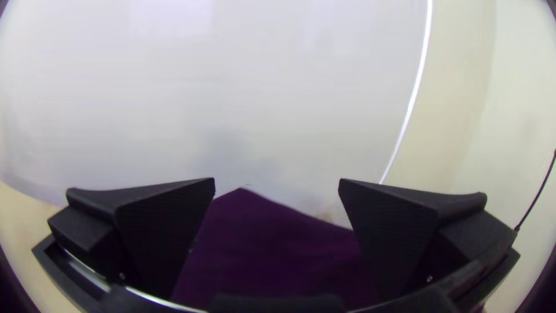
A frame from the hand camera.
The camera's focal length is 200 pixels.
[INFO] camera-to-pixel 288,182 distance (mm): 465
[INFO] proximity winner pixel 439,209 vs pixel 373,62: pixel 439,209
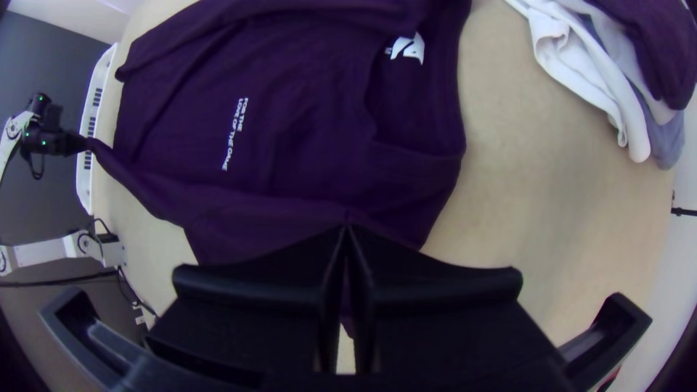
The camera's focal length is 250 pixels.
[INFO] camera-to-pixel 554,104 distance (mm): 160
